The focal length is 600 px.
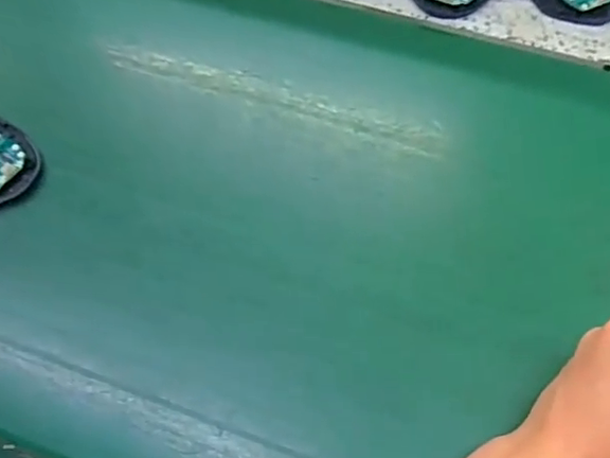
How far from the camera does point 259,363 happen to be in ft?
1.176

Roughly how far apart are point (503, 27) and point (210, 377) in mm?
352

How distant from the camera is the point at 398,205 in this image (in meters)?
0.409

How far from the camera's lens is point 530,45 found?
0.475m

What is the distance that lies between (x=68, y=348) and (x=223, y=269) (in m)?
0.104

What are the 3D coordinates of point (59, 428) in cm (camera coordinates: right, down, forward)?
(-14.0, 11.7, 35.2)

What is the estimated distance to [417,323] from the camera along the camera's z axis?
0.370 meters

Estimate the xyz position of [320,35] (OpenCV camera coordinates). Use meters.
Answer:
(0.015, -0.147, 0.504)

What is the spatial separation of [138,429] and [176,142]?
0.207 m

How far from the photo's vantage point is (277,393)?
1.134 feet

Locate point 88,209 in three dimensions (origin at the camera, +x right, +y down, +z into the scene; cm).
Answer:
(-14.3, -0.9, 43.0)

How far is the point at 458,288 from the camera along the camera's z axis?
1.240 ft

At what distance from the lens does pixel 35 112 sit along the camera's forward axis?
477 mm

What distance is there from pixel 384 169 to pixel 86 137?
214 mm

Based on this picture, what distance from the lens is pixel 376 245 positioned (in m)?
0.397

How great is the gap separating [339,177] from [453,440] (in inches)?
7.56

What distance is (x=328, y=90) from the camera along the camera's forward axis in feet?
1.534

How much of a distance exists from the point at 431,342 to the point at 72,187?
26.8 cm
